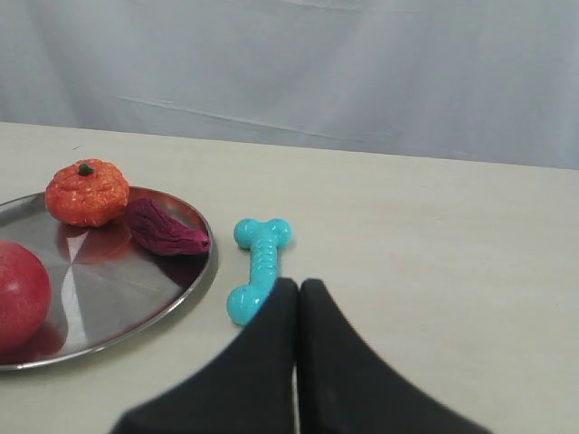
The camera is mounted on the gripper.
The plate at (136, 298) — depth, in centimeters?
Around 38.5 cm.

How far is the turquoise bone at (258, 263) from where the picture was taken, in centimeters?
Around 39.9 cm.

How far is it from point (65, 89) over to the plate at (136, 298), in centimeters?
Around 87.2 cm.

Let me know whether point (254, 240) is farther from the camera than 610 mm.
No.

